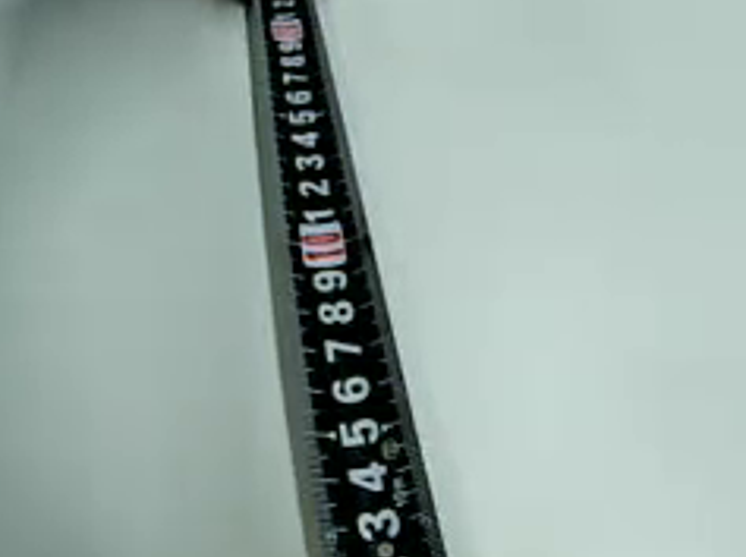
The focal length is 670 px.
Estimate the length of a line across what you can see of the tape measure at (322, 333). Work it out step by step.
Physical size ≈ 2.5 cm
Edges: (281, 343), (385, 318)
Size in pixels = √((385 − 281)² + (343 − 318)²) = 107 px
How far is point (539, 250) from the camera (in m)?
0.172
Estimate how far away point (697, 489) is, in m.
0.137
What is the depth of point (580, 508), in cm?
13.7
